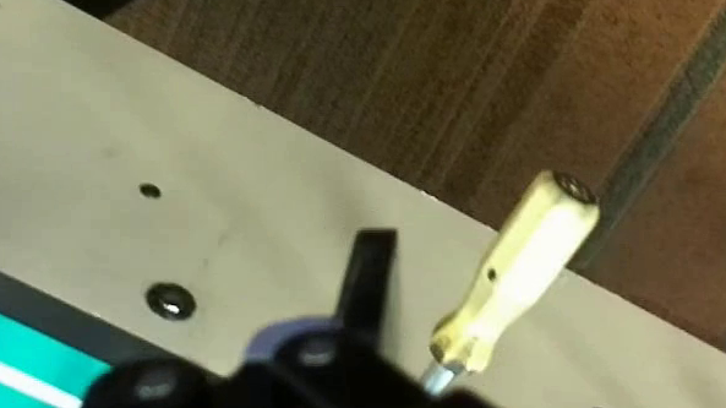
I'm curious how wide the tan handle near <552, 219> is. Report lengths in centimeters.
Approx. 3.6 cm.

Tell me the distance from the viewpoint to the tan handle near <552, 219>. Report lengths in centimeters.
Approx. 43.7 cm.

